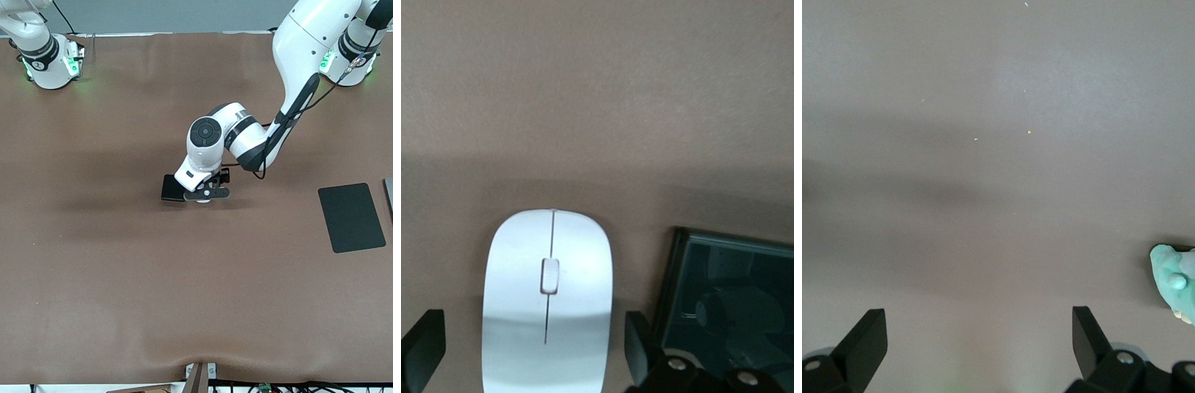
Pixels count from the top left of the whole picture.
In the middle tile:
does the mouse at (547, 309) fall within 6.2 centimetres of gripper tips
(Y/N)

Y.

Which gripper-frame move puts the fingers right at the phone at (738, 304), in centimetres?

9.5 centimetres right, then 1.8 centimetres up, then 1.2 centimetres back.

